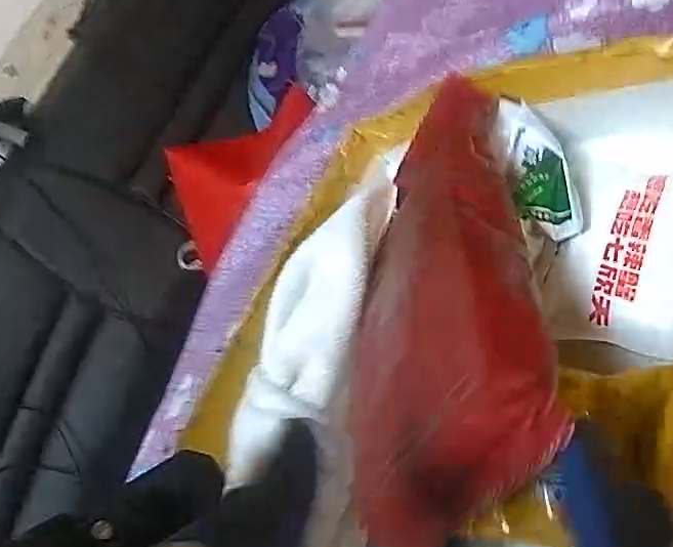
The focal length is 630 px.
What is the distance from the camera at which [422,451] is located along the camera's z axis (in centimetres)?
14.6

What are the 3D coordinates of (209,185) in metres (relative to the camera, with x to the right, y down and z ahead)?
(-0.177, -0.119, 0.852)

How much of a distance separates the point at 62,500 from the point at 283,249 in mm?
931

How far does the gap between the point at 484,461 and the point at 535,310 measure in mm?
40

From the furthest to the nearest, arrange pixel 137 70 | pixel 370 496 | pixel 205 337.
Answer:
1. pixel 137 70
2. pixel 205 337
3. pixel 370 496

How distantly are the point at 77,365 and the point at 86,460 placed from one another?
0.540 feet

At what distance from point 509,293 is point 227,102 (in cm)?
110.4

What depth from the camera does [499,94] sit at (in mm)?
228

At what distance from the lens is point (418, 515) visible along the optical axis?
0.497 feet

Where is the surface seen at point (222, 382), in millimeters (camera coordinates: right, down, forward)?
(-49, 46, 265)

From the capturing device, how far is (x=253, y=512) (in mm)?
95

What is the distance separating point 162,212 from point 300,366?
0.955 metres

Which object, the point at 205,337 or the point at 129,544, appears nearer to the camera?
the point at 129,544

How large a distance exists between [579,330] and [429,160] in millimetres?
77

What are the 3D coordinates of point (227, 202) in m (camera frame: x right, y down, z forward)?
(-0.146, -0.094, 0.831)

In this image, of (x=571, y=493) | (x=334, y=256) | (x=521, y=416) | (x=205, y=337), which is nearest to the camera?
(x=571, y=493)

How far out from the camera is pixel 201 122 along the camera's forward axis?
1.161m

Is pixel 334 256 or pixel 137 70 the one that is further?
pixel 137 70

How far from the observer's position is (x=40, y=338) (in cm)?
102.1

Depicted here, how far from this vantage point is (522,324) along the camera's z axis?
0.147 meters

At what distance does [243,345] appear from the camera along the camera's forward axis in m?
0.270

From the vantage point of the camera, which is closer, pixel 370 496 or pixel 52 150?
pixel 370 496

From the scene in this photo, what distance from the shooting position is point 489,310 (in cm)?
15.1
